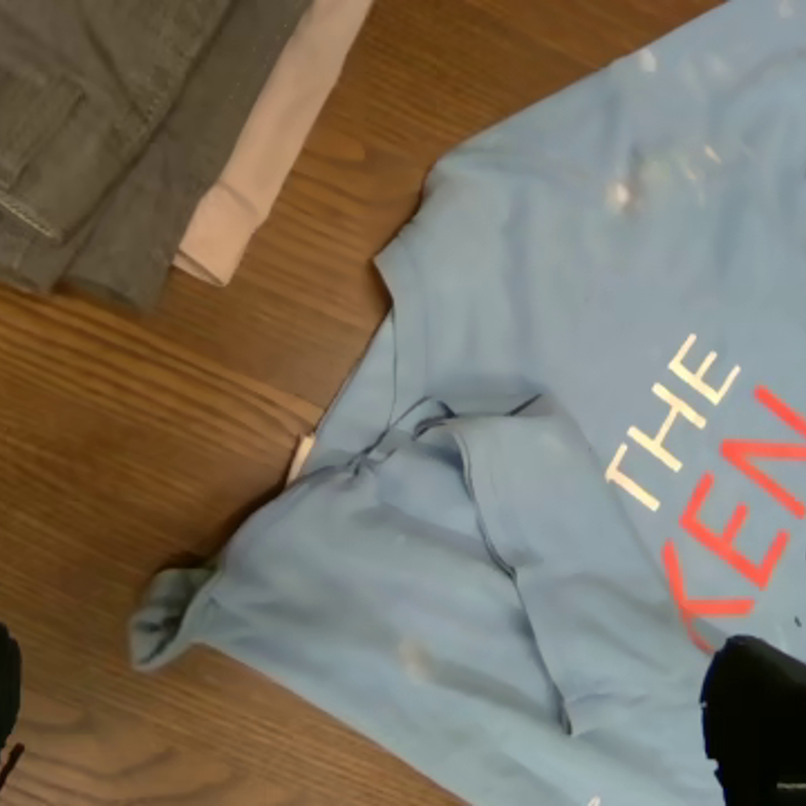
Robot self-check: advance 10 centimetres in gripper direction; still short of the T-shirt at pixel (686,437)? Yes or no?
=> yes
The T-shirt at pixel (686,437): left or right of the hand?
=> right
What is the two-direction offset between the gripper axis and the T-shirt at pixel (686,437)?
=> right by 15.8 centimetres, down by 10.0 centimetres
